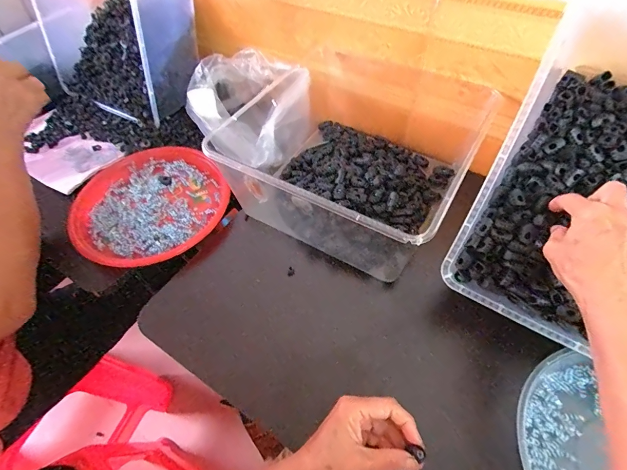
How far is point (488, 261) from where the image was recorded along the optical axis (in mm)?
383

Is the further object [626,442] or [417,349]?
[417,349]

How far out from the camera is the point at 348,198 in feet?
1.568

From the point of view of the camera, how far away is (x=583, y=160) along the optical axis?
0.392m

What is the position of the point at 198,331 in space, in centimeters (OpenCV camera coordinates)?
(-15.9, 13.4, 48.1)

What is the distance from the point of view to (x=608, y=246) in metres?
0.290

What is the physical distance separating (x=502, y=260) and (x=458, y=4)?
1.071ft

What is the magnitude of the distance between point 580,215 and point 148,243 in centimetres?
52.4

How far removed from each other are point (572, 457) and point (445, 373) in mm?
153

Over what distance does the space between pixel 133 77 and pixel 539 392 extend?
803 millimetres

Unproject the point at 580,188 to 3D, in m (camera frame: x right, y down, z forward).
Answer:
(0.299, -0.053, 0.388)

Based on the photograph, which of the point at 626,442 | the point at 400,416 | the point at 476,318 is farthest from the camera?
the point at 476,318

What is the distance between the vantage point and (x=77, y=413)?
3.483 ft

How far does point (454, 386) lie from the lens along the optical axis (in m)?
0.464

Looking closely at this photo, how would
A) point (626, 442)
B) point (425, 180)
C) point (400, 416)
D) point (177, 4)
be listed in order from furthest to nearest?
point (177, 4)
point (425, 180)
point (400, 416)
point (626, 442)

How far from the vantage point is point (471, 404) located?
1.477 ft

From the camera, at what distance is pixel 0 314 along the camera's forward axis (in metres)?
0.446

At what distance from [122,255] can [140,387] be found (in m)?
0.649

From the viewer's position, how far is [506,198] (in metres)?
0.392

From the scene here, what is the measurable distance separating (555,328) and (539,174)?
0.171 metres

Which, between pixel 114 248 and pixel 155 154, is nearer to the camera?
pixel 114 248

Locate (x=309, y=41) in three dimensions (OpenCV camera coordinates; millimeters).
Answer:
(-6, -337, 603)

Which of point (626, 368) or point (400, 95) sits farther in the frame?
point (400, 95)
